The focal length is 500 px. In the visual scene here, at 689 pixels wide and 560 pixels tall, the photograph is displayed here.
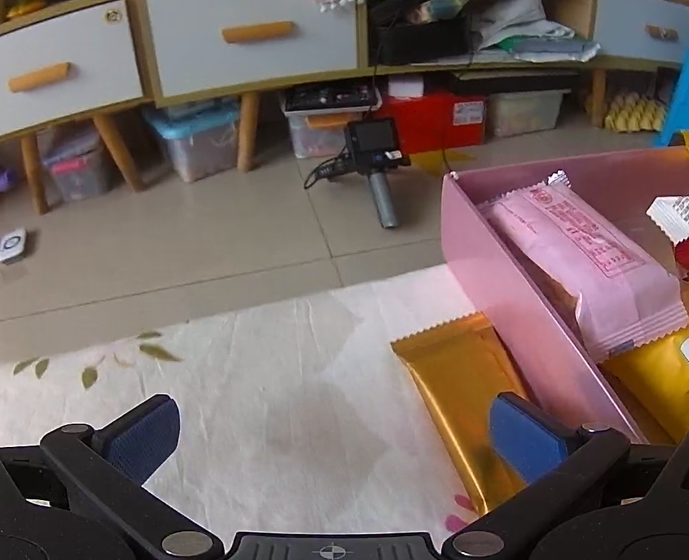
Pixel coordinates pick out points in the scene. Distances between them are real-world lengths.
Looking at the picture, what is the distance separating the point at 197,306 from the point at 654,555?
2.277 feet

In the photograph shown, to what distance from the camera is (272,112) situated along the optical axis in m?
0.98

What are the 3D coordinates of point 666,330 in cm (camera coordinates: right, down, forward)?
(10.8, 1.7, 14.1)

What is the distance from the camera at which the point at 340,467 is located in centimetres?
16.0

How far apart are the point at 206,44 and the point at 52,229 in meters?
0.47

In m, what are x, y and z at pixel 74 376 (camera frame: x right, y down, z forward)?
(-0.115, 0.041, 0.187)

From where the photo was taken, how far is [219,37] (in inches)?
30.08

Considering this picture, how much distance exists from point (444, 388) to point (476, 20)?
96.0 centimetres

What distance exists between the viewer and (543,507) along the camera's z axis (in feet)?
0.22

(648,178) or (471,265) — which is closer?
(471,265)

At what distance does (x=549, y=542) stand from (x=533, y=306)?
112 millimetres

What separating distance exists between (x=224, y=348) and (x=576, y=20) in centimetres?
111.7

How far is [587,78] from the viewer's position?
1.08 metres

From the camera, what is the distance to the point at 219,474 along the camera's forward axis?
0.16m

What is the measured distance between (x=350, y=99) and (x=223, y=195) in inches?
12.00

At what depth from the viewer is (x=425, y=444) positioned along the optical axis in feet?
0.54

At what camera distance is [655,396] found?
0.14 m

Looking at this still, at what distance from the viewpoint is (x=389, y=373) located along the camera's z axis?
0.19 metres

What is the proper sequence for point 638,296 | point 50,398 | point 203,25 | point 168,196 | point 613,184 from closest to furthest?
point 638,296 → point 50,398 → point 613,184 → point 203,25 → point 168,196

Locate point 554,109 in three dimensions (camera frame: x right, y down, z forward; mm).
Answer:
(508, -410, 1073)

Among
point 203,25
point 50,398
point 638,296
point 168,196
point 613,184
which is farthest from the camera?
point 168,196

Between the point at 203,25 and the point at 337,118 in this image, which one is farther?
the point at 337,118

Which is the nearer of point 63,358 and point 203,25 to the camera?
point 63,358
